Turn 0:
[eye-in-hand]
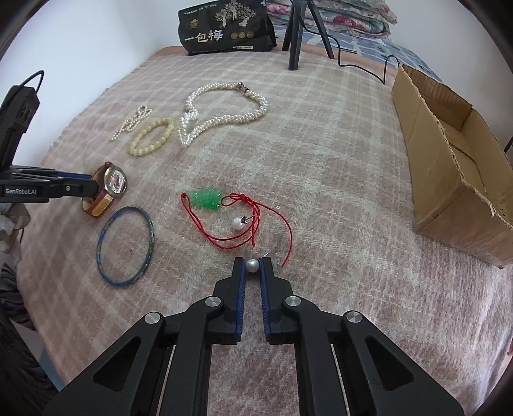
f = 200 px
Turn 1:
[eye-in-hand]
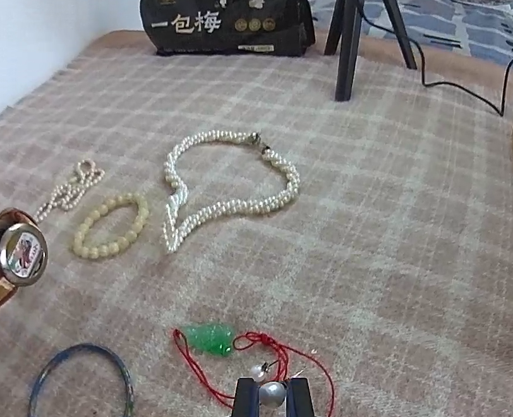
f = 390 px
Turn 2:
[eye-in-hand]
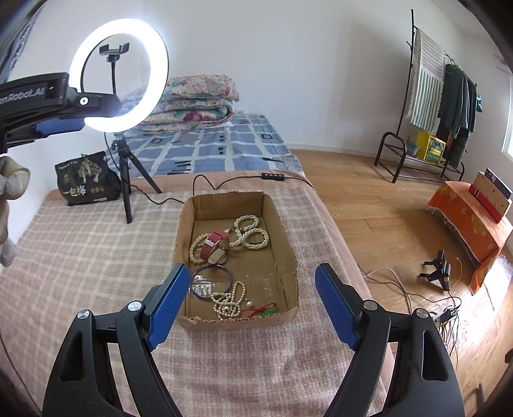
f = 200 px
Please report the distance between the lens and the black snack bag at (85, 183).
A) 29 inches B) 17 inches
B
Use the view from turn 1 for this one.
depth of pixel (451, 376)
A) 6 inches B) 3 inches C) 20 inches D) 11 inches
A
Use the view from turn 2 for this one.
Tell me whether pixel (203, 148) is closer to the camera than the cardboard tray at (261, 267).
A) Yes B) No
B
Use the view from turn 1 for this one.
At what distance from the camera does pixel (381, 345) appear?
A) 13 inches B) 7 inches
B
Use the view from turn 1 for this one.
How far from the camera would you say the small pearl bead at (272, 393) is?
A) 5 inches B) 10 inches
A
